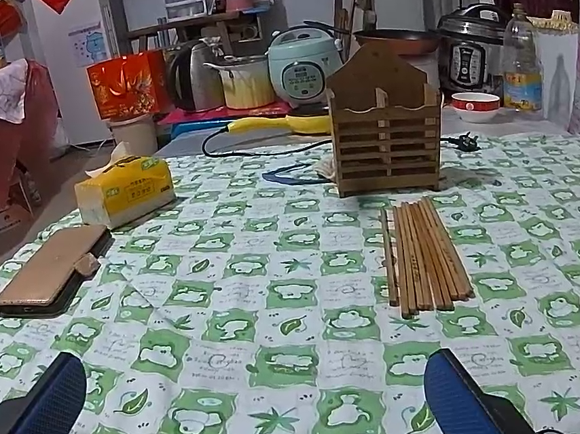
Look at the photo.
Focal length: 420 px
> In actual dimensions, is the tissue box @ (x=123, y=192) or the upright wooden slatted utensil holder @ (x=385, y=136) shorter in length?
The tissue box.
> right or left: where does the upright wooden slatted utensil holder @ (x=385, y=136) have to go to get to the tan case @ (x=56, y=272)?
Left.
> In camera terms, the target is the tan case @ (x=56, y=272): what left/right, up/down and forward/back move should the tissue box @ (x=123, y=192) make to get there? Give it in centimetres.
Left 3.8 cm; down 9.8 cm; back 12.5 cm.
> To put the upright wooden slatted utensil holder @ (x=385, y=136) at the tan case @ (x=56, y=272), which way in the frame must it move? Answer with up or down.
Down.
